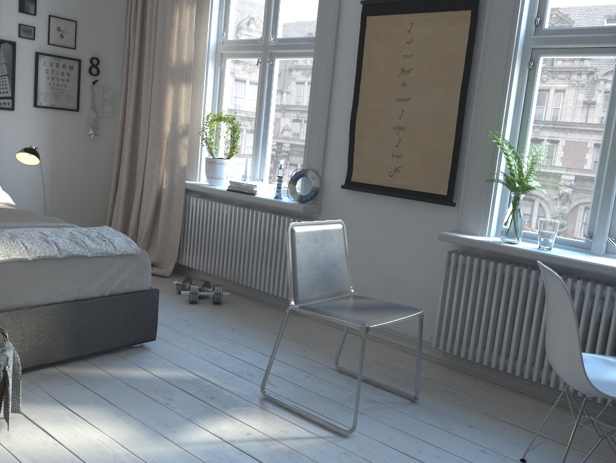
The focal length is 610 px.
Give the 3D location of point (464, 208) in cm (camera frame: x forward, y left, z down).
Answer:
(333, -85, -12)

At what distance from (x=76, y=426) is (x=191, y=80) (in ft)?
9.27

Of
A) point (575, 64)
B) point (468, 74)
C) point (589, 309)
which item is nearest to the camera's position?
point (589, 309)

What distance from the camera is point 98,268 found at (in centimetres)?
292

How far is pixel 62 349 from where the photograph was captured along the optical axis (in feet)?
9.36

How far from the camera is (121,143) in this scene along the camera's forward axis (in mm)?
5009

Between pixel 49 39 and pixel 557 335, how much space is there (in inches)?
169

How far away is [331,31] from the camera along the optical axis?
3.86 m

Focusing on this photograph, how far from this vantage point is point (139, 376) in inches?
113

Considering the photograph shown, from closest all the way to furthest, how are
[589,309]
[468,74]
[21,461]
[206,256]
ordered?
[21,461], [589,309], [468,74], [206,256]

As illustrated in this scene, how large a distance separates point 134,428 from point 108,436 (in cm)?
10

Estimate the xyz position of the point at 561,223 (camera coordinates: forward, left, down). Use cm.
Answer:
(314, -131, -4)

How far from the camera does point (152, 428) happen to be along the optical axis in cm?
239

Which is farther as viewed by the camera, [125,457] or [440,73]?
[440,73]

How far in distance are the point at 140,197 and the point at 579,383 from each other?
367cm

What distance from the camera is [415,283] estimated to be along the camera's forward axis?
358cm

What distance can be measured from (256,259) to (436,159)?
148 cm

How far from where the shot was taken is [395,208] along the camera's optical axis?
3.65 metres

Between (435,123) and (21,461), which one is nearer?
(21,461)

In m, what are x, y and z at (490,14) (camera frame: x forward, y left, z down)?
(3.18, -0.95, -1.13)

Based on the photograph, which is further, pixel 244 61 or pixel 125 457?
pixel 244 61

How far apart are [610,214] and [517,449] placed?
4.02 ft

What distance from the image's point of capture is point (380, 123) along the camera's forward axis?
363 centimetres
